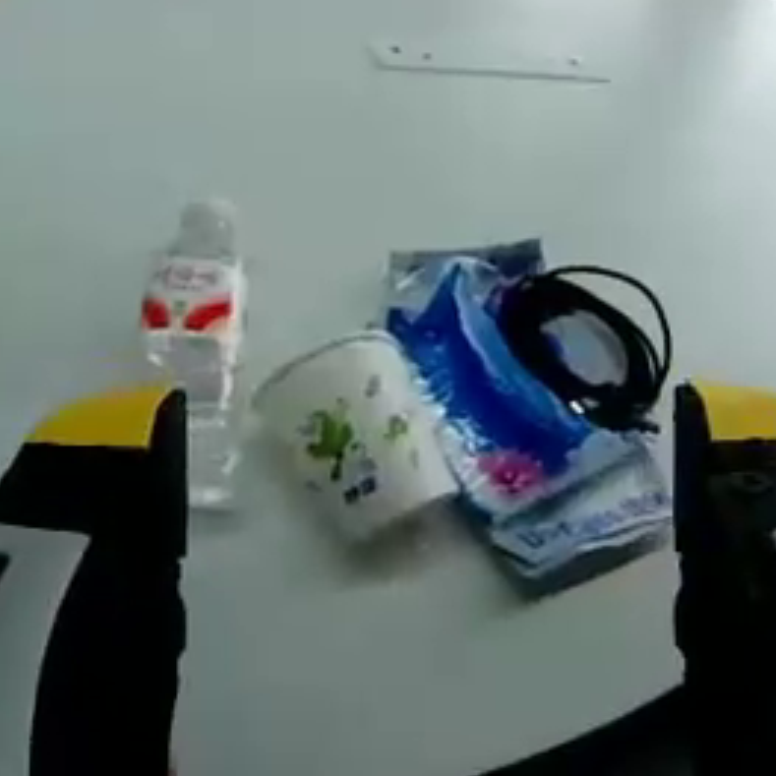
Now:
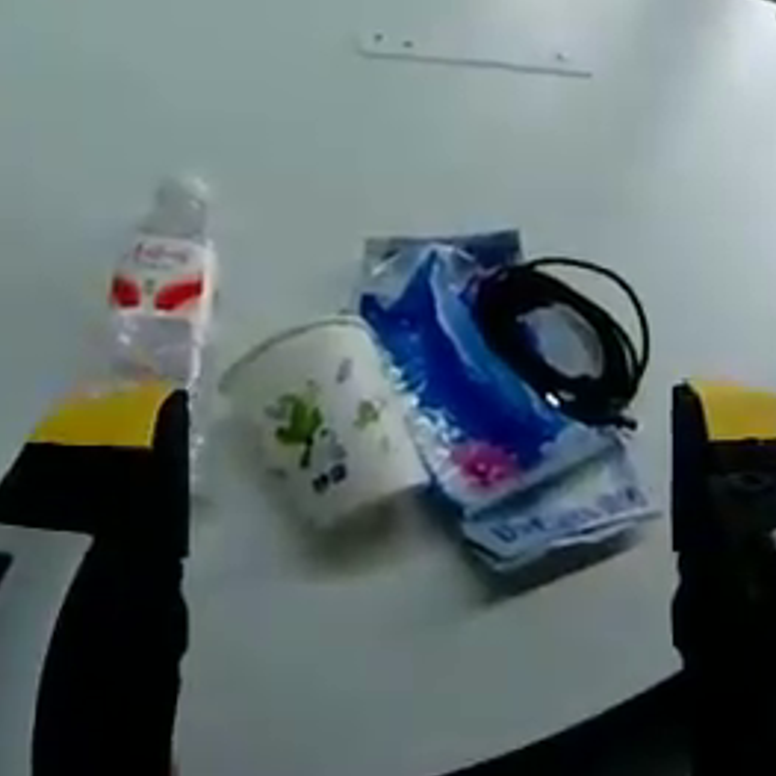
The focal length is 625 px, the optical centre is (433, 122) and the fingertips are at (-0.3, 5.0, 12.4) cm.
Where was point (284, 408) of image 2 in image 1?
[315, 424]
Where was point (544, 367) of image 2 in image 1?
[568, 375]
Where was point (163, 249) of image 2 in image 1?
[192, 270]
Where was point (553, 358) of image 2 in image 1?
[577, 366]
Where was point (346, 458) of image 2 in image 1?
[376, 471]
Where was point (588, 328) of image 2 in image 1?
[612, 335]
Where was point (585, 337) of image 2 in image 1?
[609, 344]
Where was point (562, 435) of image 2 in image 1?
[587, 441]
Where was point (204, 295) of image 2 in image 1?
[233, 314]
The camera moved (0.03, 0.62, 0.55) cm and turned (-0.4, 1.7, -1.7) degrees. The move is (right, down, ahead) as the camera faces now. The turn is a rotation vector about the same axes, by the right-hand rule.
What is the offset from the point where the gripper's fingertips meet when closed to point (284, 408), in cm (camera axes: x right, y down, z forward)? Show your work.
Same point in image 1: (315, 424)
Lens distortion: too large to triangulate
Depth ≈ 22.6 cm
Right of the camera ≈ -5.9 cm
Down from the camera ≈ 11.4 cm
From the fingertips = (right, down, depth) − fingertips = (-5.9, 11.4, 22.6) − (-0.3, 5.0, 12.4) = (-5.6, 6.4, 10.2) cm
Is that point where the fingertips would close? no
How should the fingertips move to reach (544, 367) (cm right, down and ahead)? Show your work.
Same point in image 1: (568, 375)
Lens distortion: too large to triangulate
Depth ≈ 30.4 cm
Right of the camera ≈ 5.8 cm
Down from the camera ≈ 12.7 cm
From the fingertips = (right, down, depth) − fingertips = (5.8, 12.7, 30.4) − (-0.3, 5.0, 12.4) = (6.1, 7.7, 18.0) cm
Is that point where the fingertips would close? no
